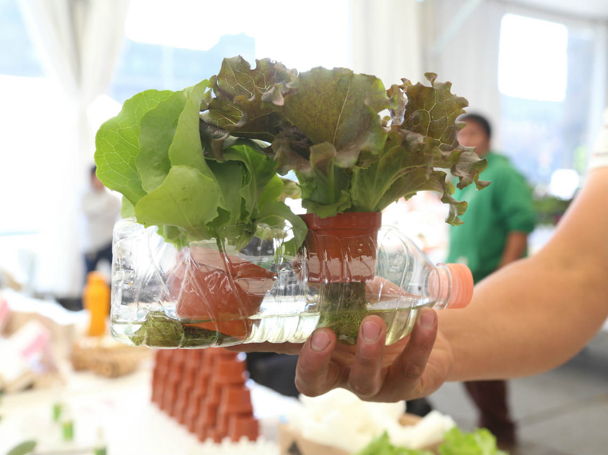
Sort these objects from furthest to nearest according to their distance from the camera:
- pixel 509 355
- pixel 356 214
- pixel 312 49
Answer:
pixel 312 49 > pixel 509 355 > pixel 356 214

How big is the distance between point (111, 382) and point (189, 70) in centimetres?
385

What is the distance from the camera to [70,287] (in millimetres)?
4512

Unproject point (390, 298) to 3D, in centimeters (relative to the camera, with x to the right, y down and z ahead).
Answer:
(9, 7, 56)

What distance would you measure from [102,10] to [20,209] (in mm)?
1802

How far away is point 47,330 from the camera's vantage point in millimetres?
1769

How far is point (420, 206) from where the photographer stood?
10.2 feet

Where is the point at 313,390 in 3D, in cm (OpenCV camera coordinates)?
(1, 18, 60)

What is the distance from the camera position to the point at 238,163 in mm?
513

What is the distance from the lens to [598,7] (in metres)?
6.10

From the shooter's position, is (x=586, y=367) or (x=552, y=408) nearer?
(x=552, y=408)

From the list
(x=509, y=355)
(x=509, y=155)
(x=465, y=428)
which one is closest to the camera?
(x=509, y=355)

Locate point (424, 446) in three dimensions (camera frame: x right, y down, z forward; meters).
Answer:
(0.18, 0.33, 0.81)

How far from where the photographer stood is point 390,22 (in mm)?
5508

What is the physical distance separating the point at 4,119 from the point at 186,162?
448 cm

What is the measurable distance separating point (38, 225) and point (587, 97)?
21.1 feet

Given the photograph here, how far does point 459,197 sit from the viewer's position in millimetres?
2555

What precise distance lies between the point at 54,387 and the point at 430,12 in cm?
560

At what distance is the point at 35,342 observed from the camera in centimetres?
150

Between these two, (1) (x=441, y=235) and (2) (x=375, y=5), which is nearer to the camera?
(1) (x=441, y=235)

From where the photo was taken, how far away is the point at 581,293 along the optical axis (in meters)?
0.85

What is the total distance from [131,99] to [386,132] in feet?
0.77
